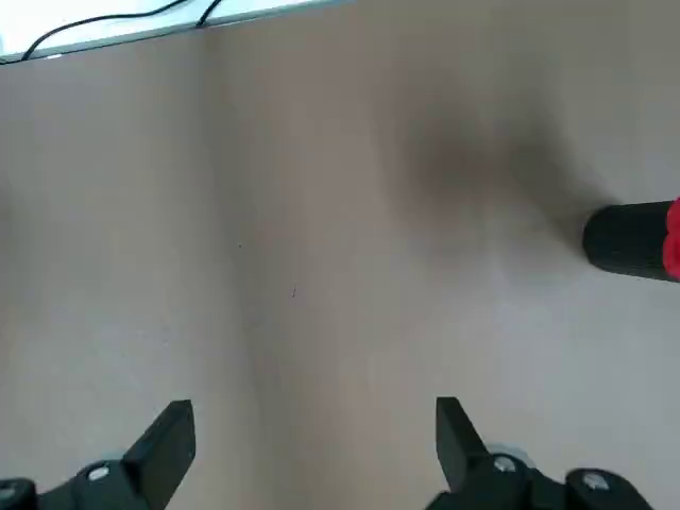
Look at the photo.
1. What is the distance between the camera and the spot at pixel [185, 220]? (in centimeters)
approx. 57.2cm
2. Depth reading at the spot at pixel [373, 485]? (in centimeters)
approx. 59.6cm
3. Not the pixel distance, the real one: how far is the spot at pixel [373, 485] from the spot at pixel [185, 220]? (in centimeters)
approx. 46.7cm
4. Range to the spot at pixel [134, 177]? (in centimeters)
approx. 56.8cm
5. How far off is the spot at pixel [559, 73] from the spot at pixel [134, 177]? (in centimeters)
approx. 60.5cm
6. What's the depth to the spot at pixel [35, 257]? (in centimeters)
approx. 57.4cm
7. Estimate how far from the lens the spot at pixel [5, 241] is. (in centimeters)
approx. 57.2cm
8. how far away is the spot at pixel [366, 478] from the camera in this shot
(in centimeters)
approx. 59.6cm
